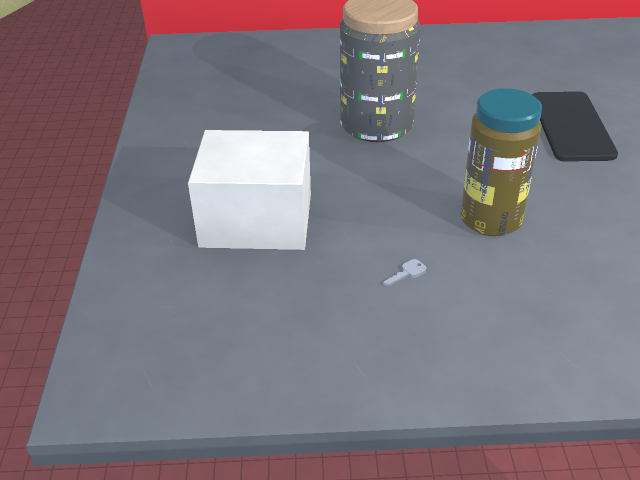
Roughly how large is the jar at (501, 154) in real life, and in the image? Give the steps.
True size ≈ 14.0 cm
Edges: (488, 235), (512, 89)
Apparent size = √((512 − 488)² + (235 − 89)²) = 148 px
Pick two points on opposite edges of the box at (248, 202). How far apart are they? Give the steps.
True size ≈ 11.5 cm
Edges: (248, 248), (250, 131)
Apparent size = √((250 − 248)² + (248 − 131)²) = 117 px
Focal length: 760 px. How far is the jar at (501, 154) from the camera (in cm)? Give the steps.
Depth = focal length × true size / apparent size = 760 × 14.0 / 148 = 71.9 cm
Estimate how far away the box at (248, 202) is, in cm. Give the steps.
Depth = focal length × true size / apparent size = 760 × 11.5 / 117 = 74.7 cm
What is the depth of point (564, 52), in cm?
103.6
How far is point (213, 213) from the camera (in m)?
0.709
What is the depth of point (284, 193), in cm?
68.9
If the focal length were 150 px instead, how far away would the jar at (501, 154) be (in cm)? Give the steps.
Depth = focal length × true size / apparent size = 150 × 14.0 / 148 = 14.2 cm
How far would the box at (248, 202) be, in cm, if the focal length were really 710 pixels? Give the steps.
Depth = focal length × true size / apparent size = 710 × 11.5 / 117 = 69.8 cm
